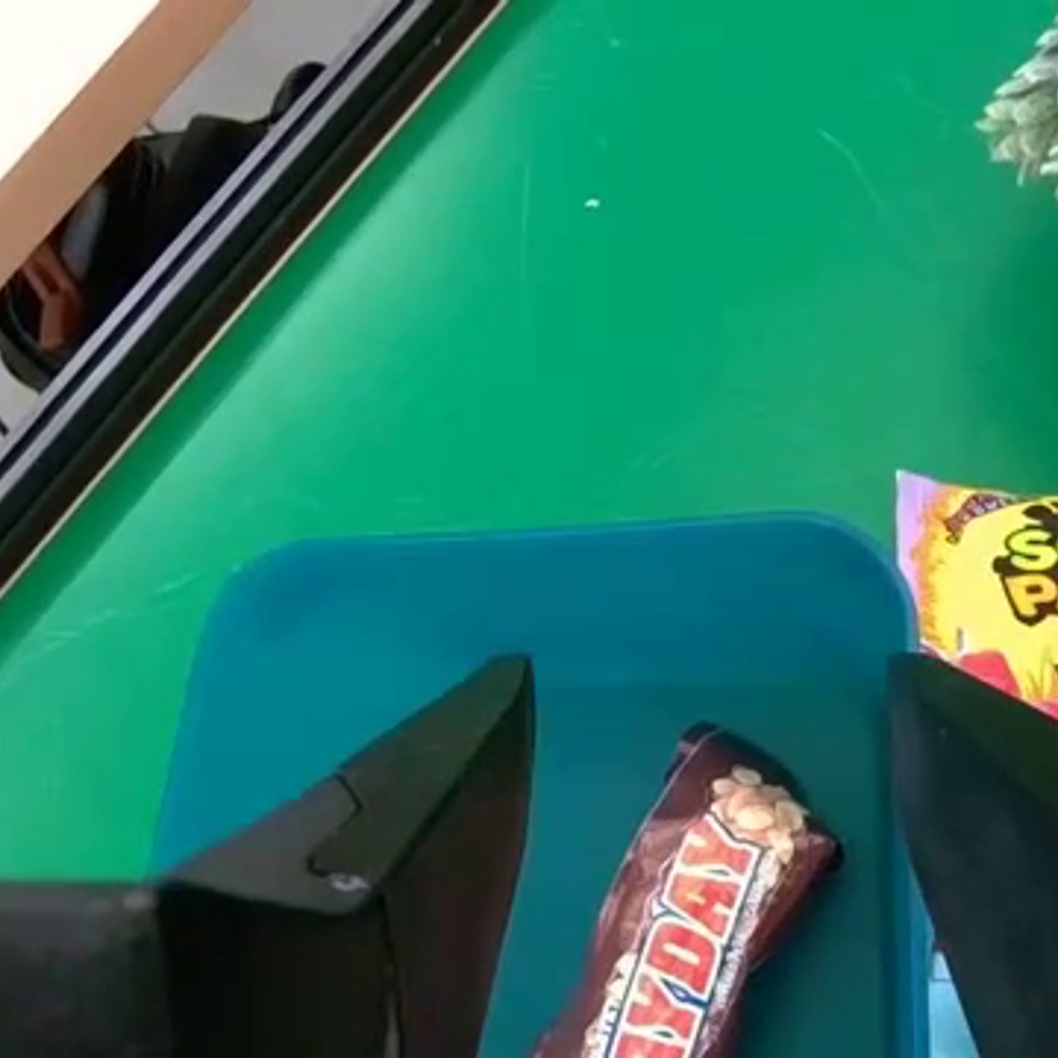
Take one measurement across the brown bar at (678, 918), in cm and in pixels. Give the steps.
Real size ≈ 2.9 cm
Edge pixels: (611, 885), (761, 960)
Apparent size = sqrt((761 - 611)^2 + (960 - 885)^2) = 168 px
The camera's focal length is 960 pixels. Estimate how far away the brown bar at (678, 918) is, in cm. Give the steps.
Distance = focal length * real size / apparent size = 960 * 2.9 / 168 = 16.6 cm
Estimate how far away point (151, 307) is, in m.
0.298
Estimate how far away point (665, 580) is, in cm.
17.7
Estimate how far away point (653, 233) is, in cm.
26.3
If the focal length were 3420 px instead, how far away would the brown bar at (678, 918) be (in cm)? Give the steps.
Distance = focal length * real size / apparent size = 3420 * 2.9 / 168 = 59.0 cm
